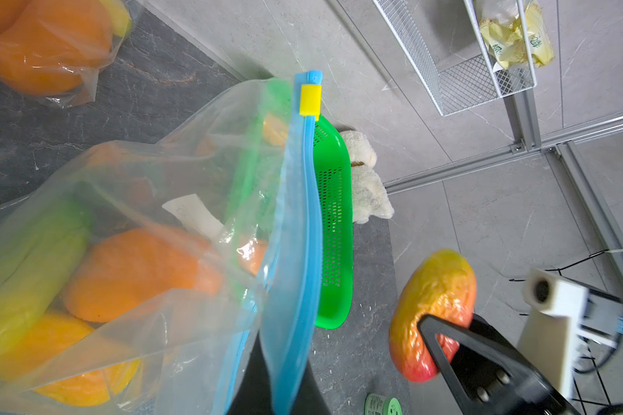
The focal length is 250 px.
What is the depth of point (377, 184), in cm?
60.0
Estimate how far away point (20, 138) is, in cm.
25.8
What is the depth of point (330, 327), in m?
0.368
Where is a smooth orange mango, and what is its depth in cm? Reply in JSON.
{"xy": [55, 45], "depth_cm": 22.5}
